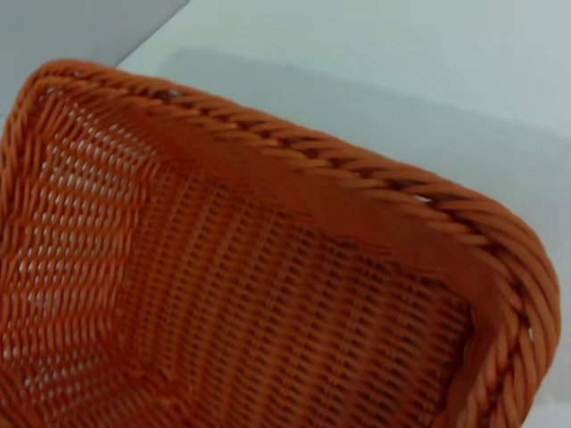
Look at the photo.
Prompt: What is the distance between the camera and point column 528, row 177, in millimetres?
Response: Roughly 260 mm from the viewpoint.

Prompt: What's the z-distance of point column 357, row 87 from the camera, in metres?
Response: About 0.317 m.

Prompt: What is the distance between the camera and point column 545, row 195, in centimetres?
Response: 25.5 cm from the camera.

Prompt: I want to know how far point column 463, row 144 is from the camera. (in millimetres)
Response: I'd say 279 mm.

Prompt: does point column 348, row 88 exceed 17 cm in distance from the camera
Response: Yes

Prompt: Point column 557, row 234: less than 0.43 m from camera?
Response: Yes

